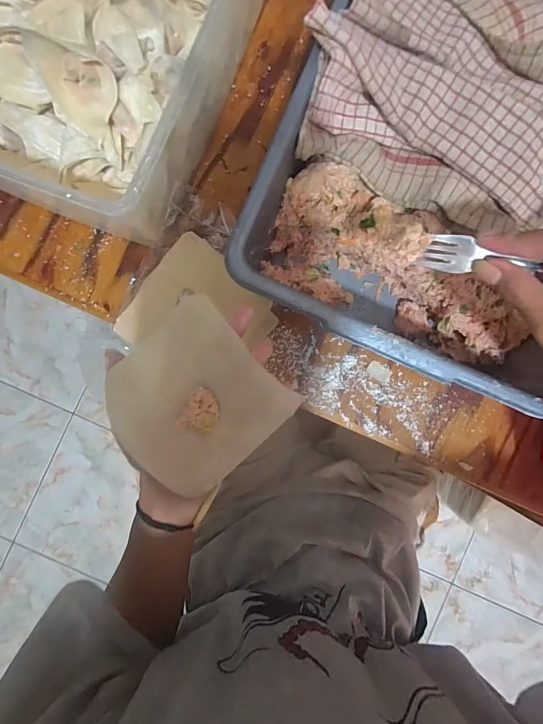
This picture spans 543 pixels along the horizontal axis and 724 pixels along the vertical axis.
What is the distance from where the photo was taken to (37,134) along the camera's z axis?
0.345 meters

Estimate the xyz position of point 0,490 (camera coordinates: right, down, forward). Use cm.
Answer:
(-79.8, 37.8, 104.4)

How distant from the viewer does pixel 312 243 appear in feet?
1.218

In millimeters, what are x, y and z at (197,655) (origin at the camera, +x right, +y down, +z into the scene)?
(-59, 231, 279)

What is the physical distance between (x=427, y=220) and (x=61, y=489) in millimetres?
1156

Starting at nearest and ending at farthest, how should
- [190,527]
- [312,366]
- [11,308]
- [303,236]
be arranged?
[190,527]
[303,236]
[312,366]
[11,308]

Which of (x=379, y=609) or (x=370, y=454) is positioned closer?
(x=379, y=609)

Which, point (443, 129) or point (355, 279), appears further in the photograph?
point (355, 279)

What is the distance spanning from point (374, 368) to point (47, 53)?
0.405 metres

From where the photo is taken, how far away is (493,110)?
0.963 ft

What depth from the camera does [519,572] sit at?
102.2 cm

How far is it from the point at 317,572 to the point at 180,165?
1.473ft

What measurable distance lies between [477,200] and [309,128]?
0.543 feet

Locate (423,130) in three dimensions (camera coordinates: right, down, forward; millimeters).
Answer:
(132, -202, 310)

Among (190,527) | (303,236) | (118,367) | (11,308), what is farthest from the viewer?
(11,308)

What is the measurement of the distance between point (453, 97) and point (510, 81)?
0.073 m

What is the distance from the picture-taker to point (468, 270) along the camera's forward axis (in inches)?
9.20

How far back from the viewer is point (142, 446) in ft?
0.914

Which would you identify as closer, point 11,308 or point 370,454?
point 370,454

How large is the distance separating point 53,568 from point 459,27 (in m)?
1.432

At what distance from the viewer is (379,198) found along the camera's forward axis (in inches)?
13.52

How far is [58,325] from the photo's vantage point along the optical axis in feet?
3.320

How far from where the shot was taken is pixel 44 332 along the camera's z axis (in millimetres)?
1027
